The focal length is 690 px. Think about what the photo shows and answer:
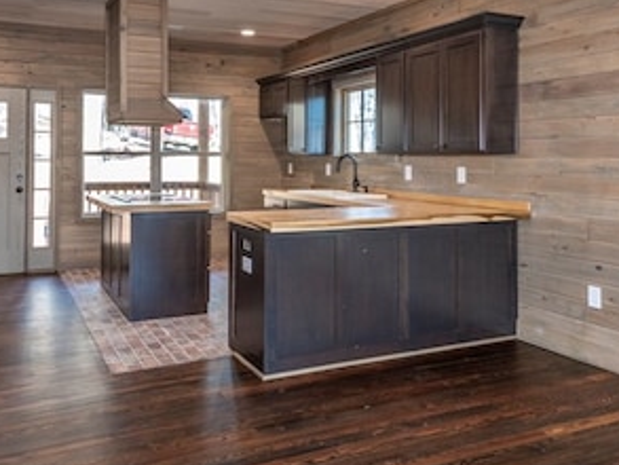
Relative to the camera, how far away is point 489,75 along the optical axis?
451 cm

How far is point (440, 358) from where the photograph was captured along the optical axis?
14.0ft

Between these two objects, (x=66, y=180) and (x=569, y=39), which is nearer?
(x=569, y=39)

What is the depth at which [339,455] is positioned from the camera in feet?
9.64

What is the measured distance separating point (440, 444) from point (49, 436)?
5.67 ft

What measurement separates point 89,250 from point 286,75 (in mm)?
2878

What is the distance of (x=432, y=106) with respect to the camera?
5071mm

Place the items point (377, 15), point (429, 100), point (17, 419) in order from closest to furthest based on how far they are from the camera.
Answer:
point (17, 419)
point (429, 100)
point (377, 15)

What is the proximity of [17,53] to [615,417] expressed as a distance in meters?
6.66

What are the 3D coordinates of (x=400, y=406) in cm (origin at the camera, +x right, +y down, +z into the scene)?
(47, 87, 347)

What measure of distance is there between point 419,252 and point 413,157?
173 centimetres

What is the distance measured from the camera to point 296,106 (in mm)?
7526

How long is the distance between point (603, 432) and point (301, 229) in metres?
1.87

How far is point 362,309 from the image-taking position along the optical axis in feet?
13.7

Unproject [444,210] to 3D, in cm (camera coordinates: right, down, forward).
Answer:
(95, -16, 472)

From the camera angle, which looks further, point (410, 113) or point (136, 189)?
point (136, 189)

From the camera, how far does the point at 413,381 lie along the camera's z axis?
385cm

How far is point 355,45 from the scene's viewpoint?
6856mm

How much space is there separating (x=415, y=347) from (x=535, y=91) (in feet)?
6.07

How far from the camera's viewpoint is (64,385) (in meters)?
3.92

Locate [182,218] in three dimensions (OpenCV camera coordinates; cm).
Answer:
(-97, -12, 556)

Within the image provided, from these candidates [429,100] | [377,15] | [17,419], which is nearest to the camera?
[17,419]
